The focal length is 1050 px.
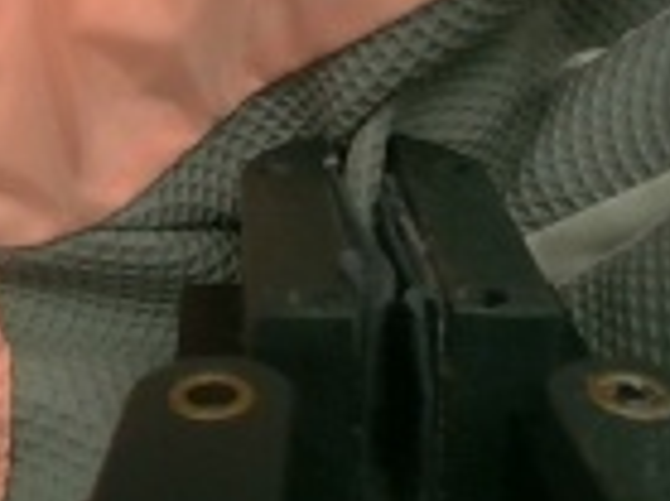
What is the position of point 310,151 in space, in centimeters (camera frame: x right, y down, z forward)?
(-0.3, -1.0, 10.6)

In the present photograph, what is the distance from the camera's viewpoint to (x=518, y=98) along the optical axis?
0.368ft

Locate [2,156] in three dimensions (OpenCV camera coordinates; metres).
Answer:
(-0.037, -0.010, 0.113)

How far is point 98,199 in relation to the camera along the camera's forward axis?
4.44 inches

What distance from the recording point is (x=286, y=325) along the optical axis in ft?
0.257

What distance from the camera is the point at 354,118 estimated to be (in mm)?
108

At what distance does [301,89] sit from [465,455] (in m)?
0.044

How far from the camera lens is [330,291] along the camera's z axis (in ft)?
0.267

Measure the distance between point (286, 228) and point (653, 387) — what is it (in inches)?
1.27

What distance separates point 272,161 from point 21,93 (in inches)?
1.20

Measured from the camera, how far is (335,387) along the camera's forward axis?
8.0cm

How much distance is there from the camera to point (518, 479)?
79 mm

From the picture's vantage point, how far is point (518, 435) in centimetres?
7.8

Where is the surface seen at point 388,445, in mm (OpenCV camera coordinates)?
(4, 16, 88)

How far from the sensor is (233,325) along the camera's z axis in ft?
0.297
